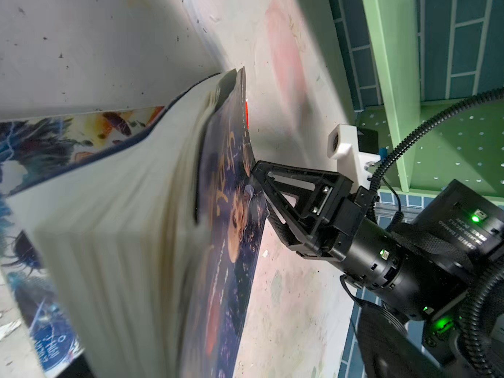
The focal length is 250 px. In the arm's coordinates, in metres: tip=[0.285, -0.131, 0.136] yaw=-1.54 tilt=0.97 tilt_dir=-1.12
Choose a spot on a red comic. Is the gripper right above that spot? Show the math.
Red comic: at (1, 151)
Going straight down, the gripper lands at: (103, 238)
Error right in the picture ≈ -0.047 m
Error up in the picture ≈ 0.057 m
Picture right, in the arm's axes = (cos(yaw), sin(yaw)) = (cos(-1.54), sin(-1.54)) = (0.031, -1.000)
Picture up, in the arm's axes = (-sin(yaw), cos(yaw)) = (1.000, 0.031)
Move = error right · picture right + error up · picture up = -0.047 · (0.031, -1.000) + 0.057 · (1.000, 0.031) = (0.056, 0.049) m
Goal = tip + move = (0.285, -0.131) + (0.056, 0.049) = (0.341, -0.082) m
Length of the move = √(0.056² + 0.049²) = 0.074 m
Lined up (within 0.02 m)? 0.074 ≥ 0.02, so no
